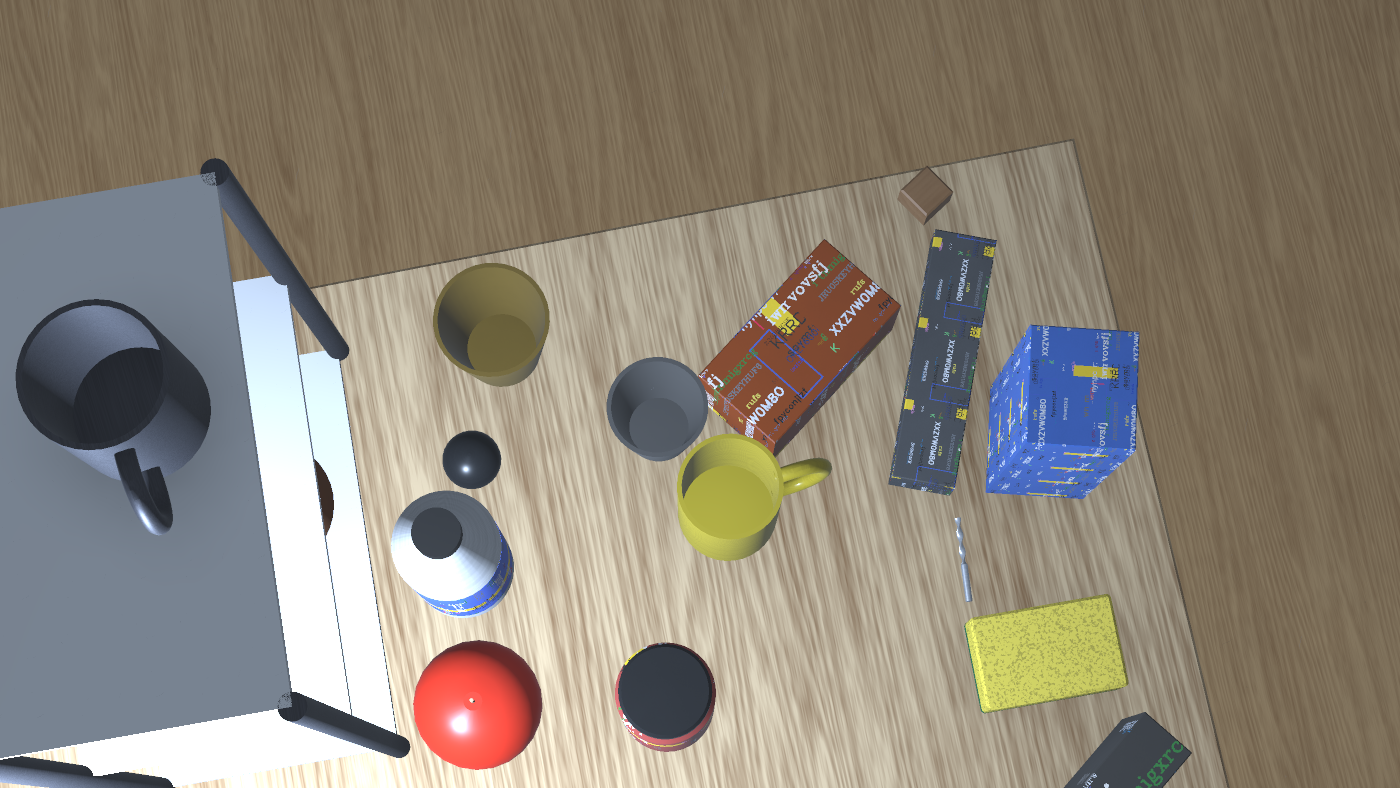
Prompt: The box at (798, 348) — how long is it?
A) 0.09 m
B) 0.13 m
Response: B)

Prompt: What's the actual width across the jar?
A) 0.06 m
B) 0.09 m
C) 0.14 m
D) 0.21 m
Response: A)

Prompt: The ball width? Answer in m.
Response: 0.04 m

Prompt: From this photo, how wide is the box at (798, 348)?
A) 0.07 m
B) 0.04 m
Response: A)

